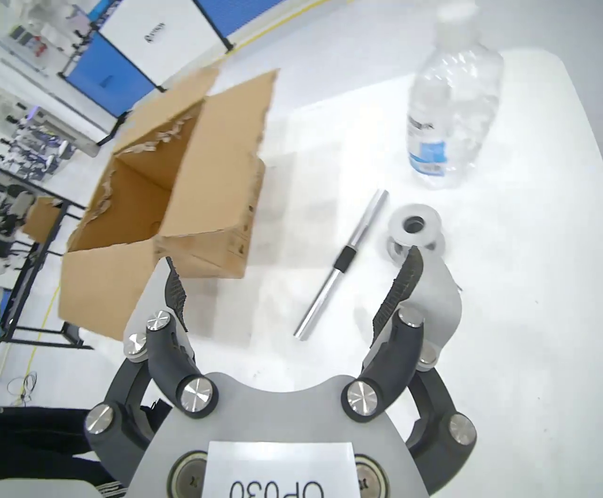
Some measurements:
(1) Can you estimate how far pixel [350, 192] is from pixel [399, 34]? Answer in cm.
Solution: About 174.4 cm
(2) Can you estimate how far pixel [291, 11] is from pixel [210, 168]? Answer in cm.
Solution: About 310.9 cm
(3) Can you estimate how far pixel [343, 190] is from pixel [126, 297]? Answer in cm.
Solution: About 32.4 cm
